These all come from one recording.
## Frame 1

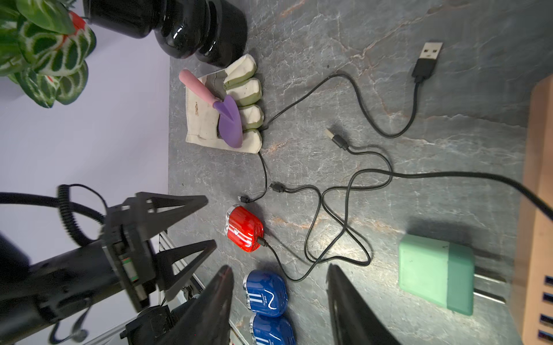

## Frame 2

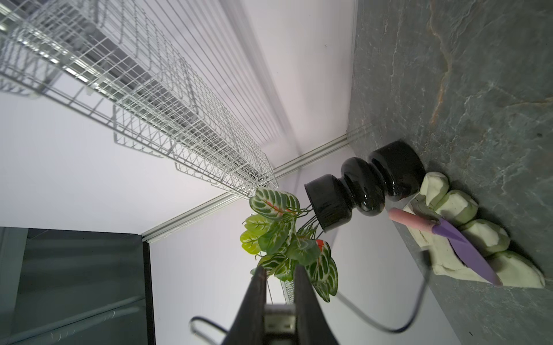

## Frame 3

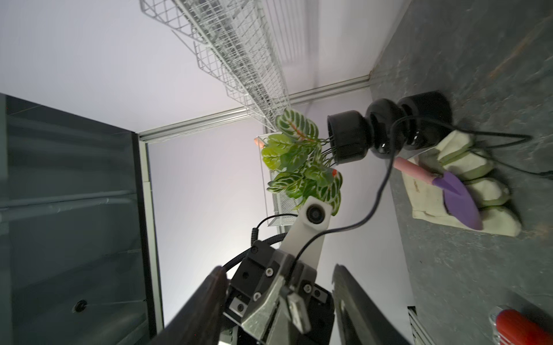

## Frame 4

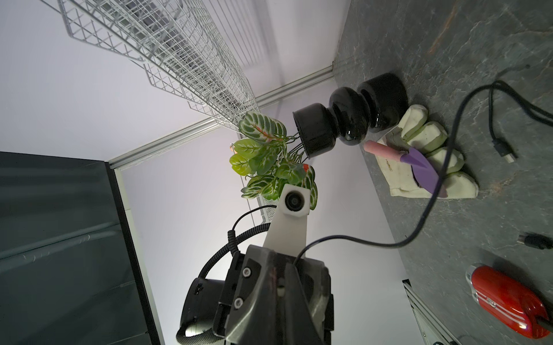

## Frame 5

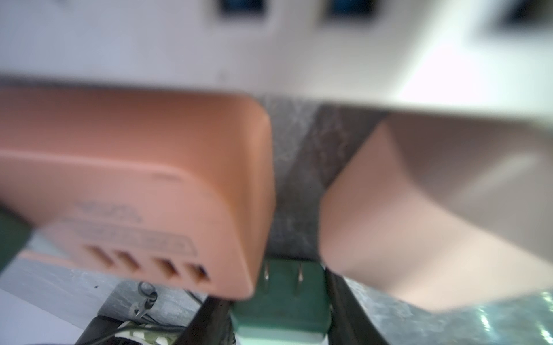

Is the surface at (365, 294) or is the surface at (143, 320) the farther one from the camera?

the surface at (143, 320)

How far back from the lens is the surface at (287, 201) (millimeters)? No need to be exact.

roughly 77 mm

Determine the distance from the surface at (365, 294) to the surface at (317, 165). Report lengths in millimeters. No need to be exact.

roughly 93 mm

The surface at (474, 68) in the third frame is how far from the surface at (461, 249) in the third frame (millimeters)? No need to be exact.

roughly 274 mm

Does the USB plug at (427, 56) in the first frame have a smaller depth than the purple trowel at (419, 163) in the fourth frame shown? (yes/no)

yes

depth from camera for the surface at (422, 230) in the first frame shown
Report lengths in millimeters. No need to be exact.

roughly 172 mm

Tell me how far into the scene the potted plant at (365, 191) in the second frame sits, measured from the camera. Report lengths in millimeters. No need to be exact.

roughly 317 mm

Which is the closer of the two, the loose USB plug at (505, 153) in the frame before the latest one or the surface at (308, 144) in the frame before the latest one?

the loose USB plug at (505, 153) in the frame before the latest one

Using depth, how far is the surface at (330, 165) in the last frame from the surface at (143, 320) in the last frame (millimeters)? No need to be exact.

roughly 348 mm

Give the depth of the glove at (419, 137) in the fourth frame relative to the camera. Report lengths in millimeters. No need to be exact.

roughly 302 mm

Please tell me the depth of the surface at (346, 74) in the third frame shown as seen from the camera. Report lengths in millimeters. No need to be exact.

roughly 647 mm

